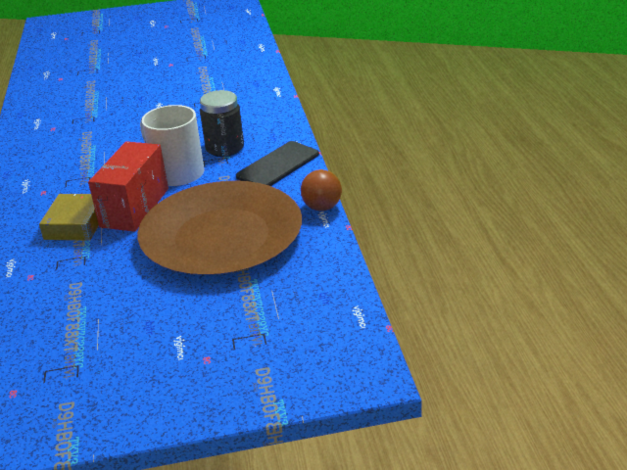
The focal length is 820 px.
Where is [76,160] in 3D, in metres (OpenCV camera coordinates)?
(-0.410, -0.130, 1.429)

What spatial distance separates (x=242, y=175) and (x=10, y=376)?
1.641 ft

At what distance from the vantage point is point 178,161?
1315 millimetres

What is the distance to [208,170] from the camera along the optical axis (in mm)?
1373

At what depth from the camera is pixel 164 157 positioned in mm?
1310

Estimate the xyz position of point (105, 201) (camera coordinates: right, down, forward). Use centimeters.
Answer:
(-30.7, -5.0, 121.7)

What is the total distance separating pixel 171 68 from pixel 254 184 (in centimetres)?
56.0

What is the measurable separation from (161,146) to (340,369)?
1.700ft

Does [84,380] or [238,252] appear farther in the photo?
[238,252]

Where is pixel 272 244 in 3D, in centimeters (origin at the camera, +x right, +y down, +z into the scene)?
(-5.8, 1.3, 117.4)

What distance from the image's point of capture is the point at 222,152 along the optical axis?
54.99 inches

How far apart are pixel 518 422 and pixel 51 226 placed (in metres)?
1.357

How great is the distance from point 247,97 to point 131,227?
46.5cm

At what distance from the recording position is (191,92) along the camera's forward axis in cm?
162.7

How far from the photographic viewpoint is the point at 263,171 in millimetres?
1344

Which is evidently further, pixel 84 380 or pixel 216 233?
pixel 216 233

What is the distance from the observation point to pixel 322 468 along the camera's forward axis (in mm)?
2014

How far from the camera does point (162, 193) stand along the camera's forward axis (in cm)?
131.1

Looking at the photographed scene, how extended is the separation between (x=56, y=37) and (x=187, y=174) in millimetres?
785

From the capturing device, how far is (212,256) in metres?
1.169
